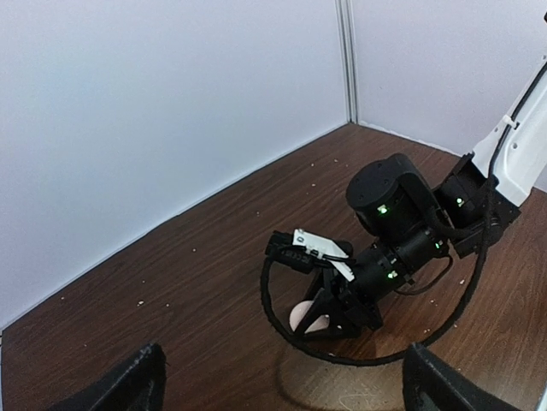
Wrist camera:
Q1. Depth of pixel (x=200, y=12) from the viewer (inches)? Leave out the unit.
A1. 19.2

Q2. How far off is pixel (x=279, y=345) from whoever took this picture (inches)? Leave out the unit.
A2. 13.5

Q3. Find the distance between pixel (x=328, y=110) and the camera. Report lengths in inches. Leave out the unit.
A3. 32.5

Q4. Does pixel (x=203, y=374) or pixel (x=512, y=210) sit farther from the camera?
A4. pixel (x=203, y=374)

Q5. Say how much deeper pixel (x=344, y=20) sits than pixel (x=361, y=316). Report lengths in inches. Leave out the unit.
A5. 16.9

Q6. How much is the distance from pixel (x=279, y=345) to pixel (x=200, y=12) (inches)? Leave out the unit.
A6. 24.8

